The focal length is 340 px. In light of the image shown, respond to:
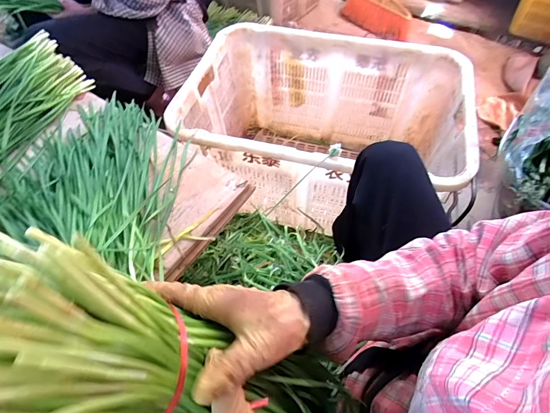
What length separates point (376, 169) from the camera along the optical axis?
1.764 feet

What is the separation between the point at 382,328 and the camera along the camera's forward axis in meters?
0.328

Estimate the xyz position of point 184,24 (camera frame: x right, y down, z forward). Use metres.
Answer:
(-0.253, -0.508, 0.936)

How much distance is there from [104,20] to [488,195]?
1.182 metres

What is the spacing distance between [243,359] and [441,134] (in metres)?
0.834

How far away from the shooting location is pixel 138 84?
99.8 centimetres

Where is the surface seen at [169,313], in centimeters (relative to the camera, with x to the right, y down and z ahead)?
(-7.5, 7.5, 23.7)

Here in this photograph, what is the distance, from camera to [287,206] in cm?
87.1

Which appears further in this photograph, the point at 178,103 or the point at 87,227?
the point at 178,103

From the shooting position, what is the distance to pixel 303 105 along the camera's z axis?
109.0 cm

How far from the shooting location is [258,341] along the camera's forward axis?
247mm

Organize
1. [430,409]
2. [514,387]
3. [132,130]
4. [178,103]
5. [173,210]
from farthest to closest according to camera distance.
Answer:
1. [178,103]
2. [132,130]
3. [173,210]
4. [430,409]
5. [514,387]

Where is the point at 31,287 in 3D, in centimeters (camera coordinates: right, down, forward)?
(-11.2, 3.7, 15.5)

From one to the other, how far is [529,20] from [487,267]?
153.2 cm

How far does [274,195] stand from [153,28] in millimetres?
561

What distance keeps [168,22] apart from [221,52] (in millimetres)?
166

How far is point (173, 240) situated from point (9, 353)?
38.9 centimetres

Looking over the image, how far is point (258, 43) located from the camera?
0.960 metres

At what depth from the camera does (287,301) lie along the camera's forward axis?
0.933ft

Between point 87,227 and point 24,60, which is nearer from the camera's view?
point 87,227

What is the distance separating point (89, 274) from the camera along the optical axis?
180mm

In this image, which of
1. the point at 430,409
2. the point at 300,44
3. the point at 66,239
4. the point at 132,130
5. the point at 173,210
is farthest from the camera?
the point at 300,44

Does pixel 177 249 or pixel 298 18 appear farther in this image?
pixel 298 18
